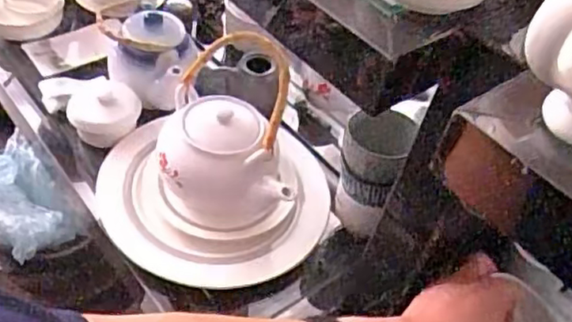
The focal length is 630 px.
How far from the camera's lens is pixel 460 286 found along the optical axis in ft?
1.759

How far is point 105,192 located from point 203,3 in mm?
359

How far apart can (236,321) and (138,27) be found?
499 mm

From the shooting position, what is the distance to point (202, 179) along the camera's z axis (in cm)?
65.9

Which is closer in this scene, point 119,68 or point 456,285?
point 456,285

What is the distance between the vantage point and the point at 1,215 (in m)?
0.758

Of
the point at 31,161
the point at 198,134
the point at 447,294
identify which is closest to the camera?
the point at 447,294

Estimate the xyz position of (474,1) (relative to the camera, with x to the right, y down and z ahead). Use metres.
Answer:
(0.118, -0.102, 0.411)

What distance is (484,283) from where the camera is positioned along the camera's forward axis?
0.538 metres

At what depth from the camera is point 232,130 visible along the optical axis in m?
0.655

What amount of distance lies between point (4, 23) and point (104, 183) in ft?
1.077

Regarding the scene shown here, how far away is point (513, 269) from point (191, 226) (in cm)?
32.1

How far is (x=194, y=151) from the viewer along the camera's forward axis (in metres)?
0.645

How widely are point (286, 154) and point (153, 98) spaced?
0.610 ft

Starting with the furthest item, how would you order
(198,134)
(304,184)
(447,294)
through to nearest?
1. (304,184)
2. (198,134)
3. (447,294)

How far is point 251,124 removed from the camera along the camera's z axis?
67.1cm

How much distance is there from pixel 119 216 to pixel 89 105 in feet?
0.462

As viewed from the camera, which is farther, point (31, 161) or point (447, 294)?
point (31, 161)

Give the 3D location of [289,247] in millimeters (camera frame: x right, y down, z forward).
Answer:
(1, 90, 670)

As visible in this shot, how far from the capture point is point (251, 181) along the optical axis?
0.656 meters

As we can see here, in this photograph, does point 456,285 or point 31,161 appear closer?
point 456,285

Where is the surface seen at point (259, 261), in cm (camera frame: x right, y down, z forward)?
(-3.0, 10.4, 65.8)

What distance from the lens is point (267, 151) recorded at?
633mm
